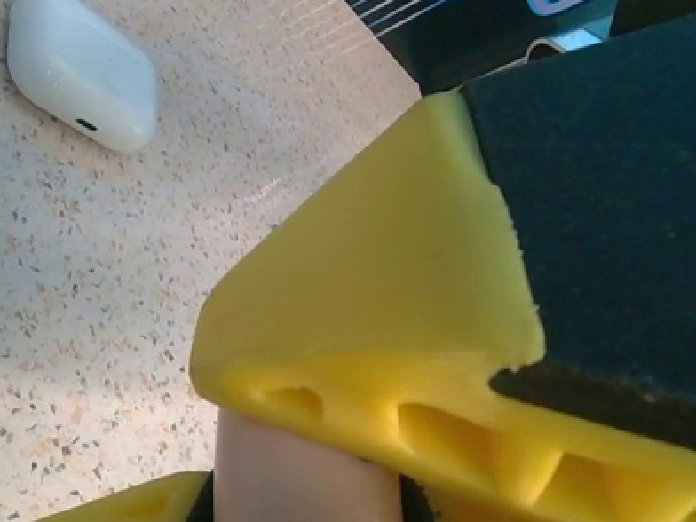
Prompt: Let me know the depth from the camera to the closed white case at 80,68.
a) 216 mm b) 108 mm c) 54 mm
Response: a

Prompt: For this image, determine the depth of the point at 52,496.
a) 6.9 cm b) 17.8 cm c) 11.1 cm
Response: b

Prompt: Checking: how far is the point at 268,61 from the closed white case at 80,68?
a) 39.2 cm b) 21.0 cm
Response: b

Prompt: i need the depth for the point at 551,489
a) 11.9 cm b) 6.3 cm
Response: b

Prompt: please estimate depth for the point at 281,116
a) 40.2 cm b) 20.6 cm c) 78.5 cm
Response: a

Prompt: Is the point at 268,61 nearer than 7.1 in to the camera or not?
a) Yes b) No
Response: b

